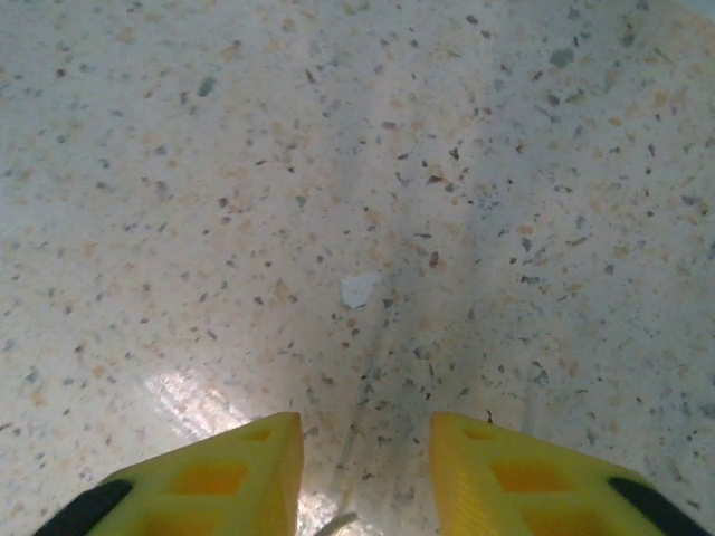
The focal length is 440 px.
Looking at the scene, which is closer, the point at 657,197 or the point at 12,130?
the point at 657,197

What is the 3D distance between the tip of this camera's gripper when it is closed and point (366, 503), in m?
0.024

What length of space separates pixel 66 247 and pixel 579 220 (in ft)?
0.421

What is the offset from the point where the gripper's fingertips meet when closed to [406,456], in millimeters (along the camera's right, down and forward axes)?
(10, 9, 11)

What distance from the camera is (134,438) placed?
0.112 meters

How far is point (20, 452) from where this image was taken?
11.7cm

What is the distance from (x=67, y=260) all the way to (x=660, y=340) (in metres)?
0.147

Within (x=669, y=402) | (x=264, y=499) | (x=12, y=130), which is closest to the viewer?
(x=264, y=499)

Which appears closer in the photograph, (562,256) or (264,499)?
(264,499)

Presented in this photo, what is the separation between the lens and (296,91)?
10.7 cm

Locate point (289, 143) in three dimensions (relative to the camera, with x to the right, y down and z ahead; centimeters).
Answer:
(-1.7, -3.2, 10.7)

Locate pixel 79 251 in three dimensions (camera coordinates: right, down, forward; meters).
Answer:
(-0.074, -0.005, 0.114)

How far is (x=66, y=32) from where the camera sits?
0.375 ft

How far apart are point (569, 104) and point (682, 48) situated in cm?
2.6

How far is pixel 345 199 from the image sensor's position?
0.345 feet

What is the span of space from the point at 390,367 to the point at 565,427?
0.042 metres

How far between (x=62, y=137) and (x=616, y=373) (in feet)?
0.490

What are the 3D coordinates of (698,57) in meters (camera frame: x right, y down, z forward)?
(0.075, -0.047, 0.095)

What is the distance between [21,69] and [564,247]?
0.146 m

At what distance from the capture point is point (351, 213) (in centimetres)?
10.5

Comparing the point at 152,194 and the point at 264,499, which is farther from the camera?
the point at 152,194

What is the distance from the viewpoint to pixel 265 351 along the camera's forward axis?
0.108m

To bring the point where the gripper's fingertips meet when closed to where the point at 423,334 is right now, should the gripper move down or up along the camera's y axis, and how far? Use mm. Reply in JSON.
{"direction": "up", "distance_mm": 20}

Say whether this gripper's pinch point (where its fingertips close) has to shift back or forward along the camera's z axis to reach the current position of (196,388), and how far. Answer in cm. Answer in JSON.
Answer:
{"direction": "forward", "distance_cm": 1.7}

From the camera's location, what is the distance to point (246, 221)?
108mm

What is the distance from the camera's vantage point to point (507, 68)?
100 mm

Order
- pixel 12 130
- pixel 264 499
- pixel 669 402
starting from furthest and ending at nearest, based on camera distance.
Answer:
pixel 12 130
pixel 669 402
pixel 264 499
